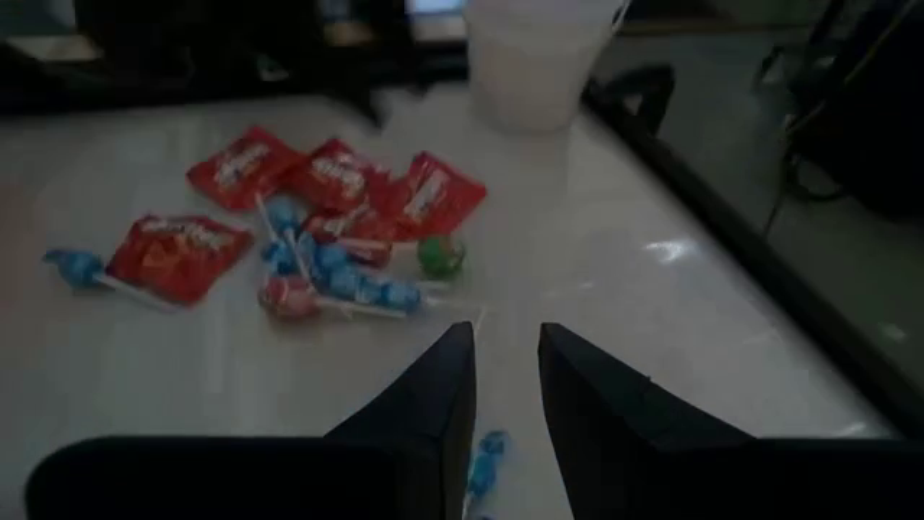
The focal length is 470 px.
<question>In this image, how far are the gripper's fingertips from the red packet at 238,175?</question>
<answer>Around 334 millimetres</answer>
